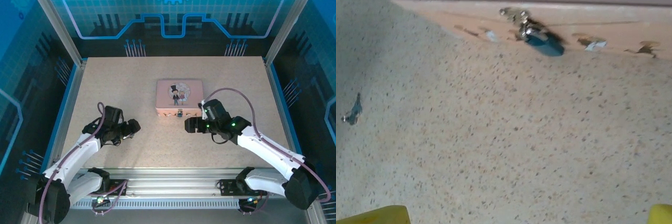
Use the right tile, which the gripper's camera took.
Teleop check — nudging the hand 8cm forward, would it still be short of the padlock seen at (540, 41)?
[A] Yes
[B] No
[A]
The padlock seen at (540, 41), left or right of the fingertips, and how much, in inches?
Right: 0.4in
